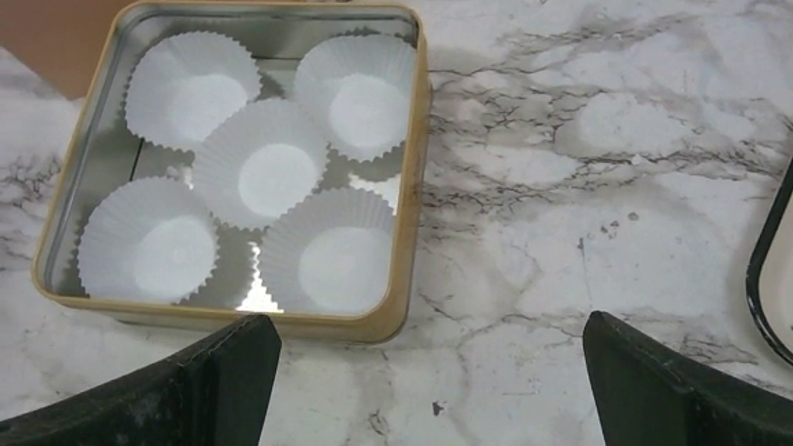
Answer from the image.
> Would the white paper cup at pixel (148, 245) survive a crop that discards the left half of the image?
no
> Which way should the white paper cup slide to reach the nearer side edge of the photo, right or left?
left
